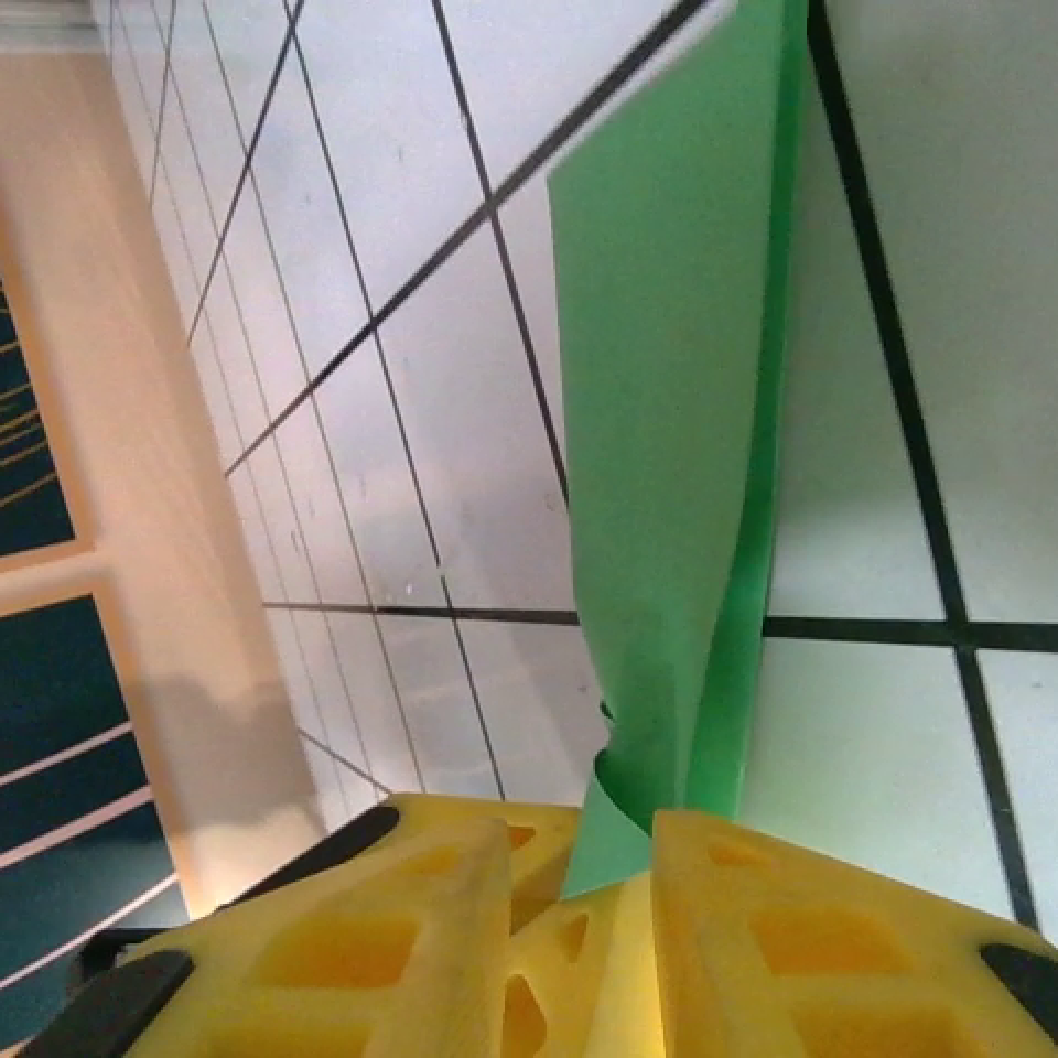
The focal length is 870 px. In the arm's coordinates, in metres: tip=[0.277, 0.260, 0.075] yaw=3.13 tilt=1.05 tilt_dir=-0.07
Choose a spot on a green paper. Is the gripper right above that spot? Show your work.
Green paper: pixel (671, 203)
Going straight down, the gripper lands at: (966, 684)
Error right in the picture ≈ -0.065 m
Error up in the picture ≈ 0.060 m
Picture right, in the arm's axes = (cos(yaw), sin(yaw)) = (cos(3.13), sin(3.13)) = (-1.000, 0.012)
Picture up, in the arm's axes = (-sin(yaw), cos(yaw)) = (-0.012, -1.000)
Move = error right · picture right + error up · picture up = -0.065 · (-1.000, 0.012) + 0.060 · (-0.012, -1.000) = (0.064, -0.061) m
Goal = tip + move = (0.277, 0.260) + (0.064, -0.061) = (0.341, 0.199) m
Length of the move = √(0.064² + (-0.061)²) = 0.088 m
Lined up (within 0.02 m)? 0.088 ≥ 0.02, so no
